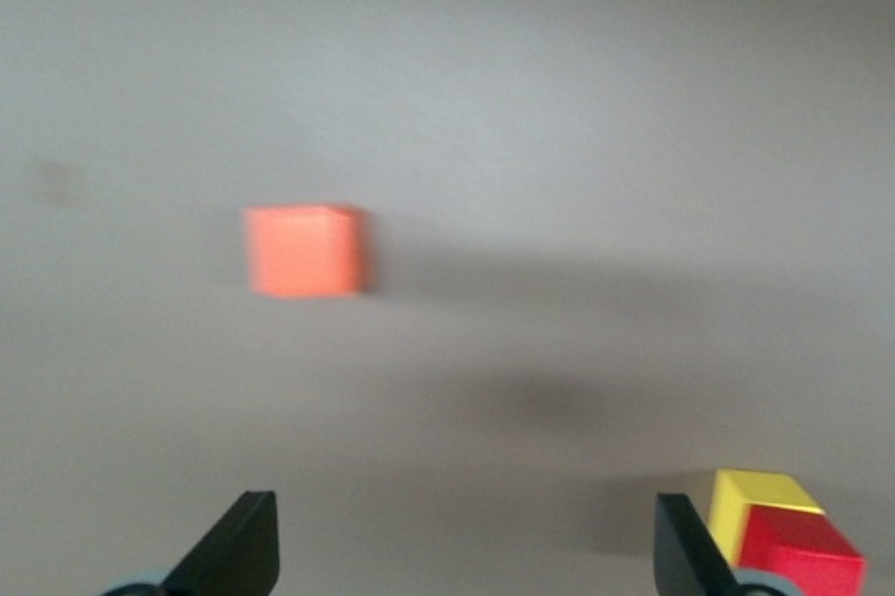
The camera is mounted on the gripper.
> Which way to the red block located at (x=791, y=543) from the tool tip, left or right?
right
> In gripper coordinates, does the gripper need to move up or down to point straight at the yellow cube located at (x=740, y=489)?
down
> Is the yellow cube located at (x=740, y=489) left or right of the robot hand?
right
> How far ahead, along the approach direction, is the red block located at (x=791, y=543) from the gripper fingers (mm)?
174
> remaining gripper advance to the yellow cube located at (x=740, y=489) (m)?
0.233
